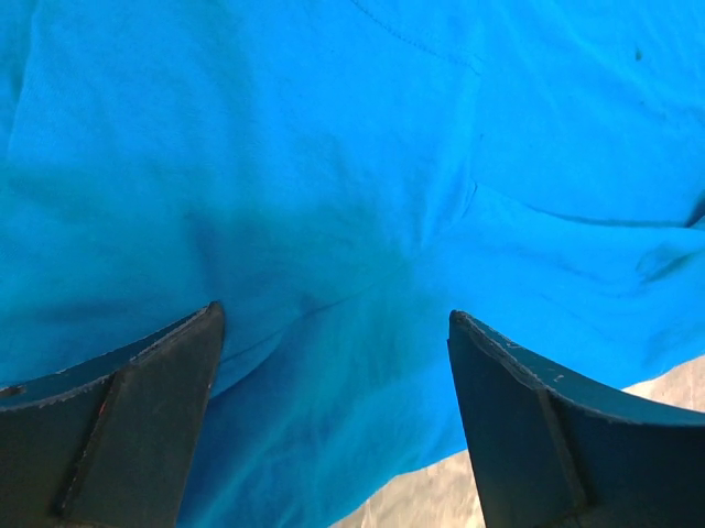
What's the distance between the point at [55, 396] and the point at [384, 86] (inches)?
About 6.3 in
What's the distance between the point at [573, 320] and the point at [380, 488] (inches)?
About 6.0 in
What's the distance between the point at [187, 40] and the point at [163, 28] (inches)?
About 0.3 in
How far back is the point at [573, 320] relative to the point at [163, 28], as seen by the camera (inches)?
About 4.8 in
Tell me the depth offset from the point at [55, 396] to the point at [187, 40]. [inches]
About 2.7 in
What depth does the camera see the point at [384, 86] at (inches)?
About 7.2 in
